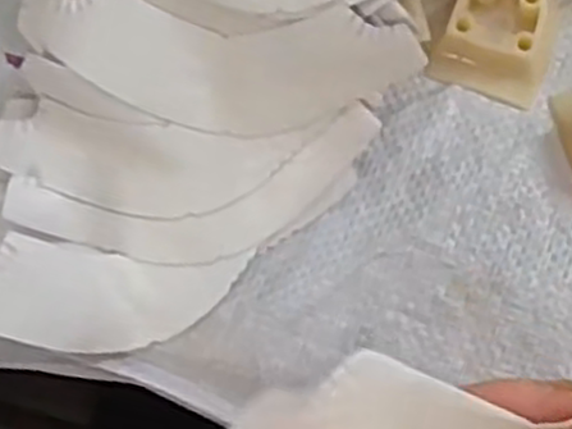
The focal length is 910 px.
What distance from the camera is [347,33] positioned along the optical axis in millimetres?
251

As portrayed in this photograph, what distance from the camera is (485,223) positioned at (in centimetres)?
29.0

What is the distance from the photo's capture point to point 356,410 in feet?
0.58

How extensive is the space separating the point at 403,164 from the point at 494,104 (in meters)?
0.04

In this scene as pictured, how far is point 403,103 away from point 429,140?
0.02 m

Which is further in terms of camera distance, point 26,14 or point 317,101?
point 26,14

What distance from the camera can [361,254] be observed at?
292mm

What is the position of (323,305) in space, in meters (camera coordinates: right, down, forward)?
(0.012, 0.028, 0.290)

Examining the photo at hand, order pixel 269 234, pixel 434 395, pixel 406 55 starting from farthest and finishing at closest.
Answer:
pixel 269 234, pixel 406 55, pixel 434 395

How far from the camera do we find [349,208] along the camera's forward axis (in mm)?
299

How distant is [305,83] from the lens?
0.27 meters

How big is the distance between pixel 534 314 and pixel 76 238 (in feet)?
0.48

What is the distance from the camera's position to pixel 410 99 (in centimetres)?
30.6

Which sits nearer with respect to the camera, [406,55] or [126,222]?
[406,55]

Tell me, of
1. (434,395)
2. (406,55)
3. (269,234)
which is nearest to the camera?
(434,395)

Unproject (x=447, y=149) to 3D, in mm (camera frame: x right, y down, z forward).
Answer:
(53, -22, 298)

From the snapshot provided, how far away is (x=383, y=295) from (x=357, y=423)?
4.38 inches

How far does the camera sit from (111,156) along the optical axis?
0.981 ft

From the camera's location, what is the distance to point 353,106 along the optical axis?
0.883 ft

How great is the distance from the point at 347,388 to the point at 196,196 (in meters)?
0.13

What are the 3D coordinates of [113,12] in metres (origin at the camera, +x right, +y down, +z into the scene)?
(-0.050, -0.060, 0.278)

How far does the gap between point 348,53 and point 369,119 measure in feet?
0.08

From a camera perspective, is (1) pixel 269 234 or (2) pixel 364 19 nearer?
(2) pixel 364 19
